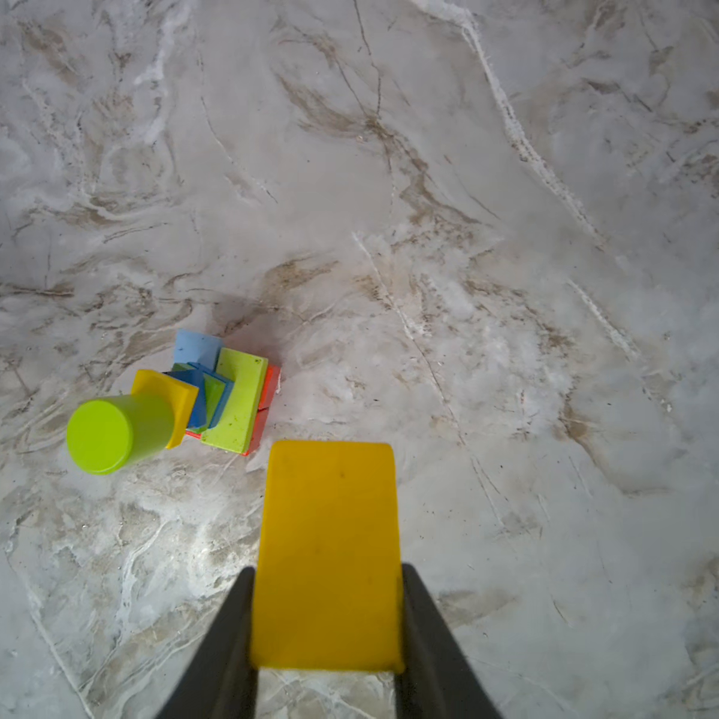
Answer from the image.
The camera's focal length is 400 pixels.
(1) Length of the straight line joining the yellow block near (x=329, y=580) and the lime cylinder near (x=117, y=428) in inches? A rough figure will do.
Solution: The distance from the yellow block near (x=329, y=580) to the lime cylinder near (x=117, y=428) is 5 inches.
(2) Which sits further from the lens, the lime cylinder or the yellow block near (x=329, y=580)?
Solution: Of the yellow block near (x=329, y=580) and the lime cylinder, the more distant from the viewpoint is the lime cylinder.
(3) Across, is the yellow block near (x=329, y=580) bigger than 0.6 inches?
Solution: yep
